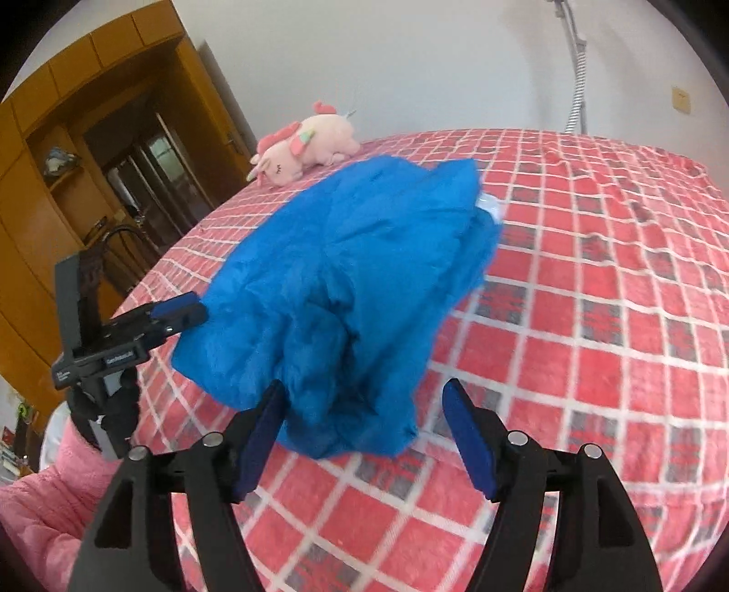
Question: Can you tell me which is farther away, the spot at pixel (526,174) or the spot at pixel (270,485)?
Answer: spot at pixel (526,174)

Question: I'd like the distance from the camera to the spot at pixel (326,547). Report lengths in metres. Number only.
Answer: 0.133

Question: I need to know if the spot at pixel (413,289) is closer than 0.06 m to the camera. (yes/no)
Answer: No.

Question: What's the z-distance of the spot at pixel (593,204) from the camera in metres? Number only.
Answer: 0.255

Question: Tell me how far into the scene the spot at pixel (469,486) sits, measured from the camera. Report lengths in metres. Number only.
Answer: 0.138

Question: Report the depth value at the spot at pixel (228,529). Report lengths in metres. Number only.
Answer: 0.041

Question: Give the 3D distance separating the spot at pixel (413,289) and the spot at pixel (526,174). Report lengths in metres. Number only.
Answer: 0.361

